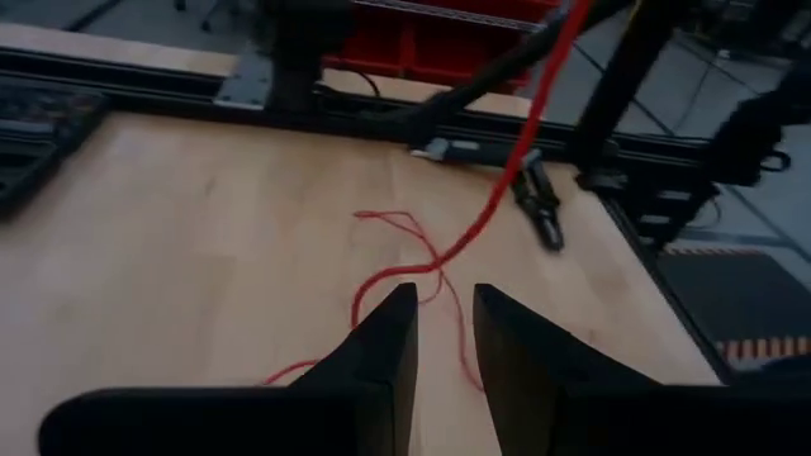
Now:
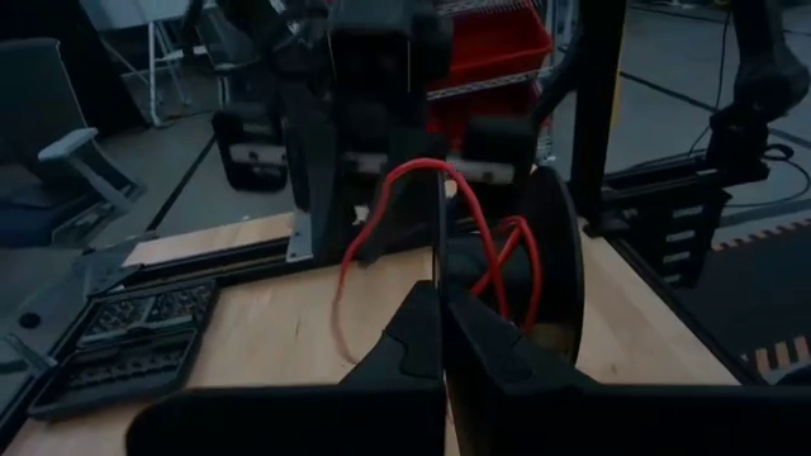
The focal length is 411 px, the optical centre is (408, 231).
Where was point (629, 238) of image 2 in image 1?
[620, 201]
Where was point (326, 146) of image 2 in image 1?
out of view
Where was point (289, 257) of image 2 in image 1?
[219, 100]
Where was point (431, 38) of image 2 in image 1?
moved
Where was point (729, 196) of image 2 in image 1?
[716, 192]
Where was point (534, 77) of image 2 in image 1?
[526, 30]
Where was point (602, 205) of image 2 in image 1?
[597, 160]
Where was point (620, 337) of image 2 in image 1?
[601, 299]
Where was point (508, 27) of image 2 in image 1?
out of view
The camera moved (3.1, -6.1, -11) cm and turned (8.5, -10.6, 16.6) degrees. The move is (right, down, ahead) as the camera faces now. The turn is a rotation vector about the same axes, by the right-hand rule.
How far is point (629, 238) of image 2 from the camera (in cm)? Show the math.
Match in image 1: (620, 201)
Lens distortion: small
With the camera's turn undone = (620, 201) rotated by (-8.5, 10.6, -16.6) degrees = (712, 184)
Parallax in x = 712 - 629 = 83 px
Pixels from centre = 712 - 408 = 304 px
Depth = (focal length * move right - pixels from centre * move ahead) / parallax = (411 * 3.1 - 304 * (-11)) / 83 = (1274.1 - (-3344)) / 83 = 4618.1 / 83 = 55.6 cm
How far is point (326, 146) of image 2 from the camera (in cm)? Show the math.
Match in image 1: out of view, so can't triangulate
Depth ≈ 22.2 cm
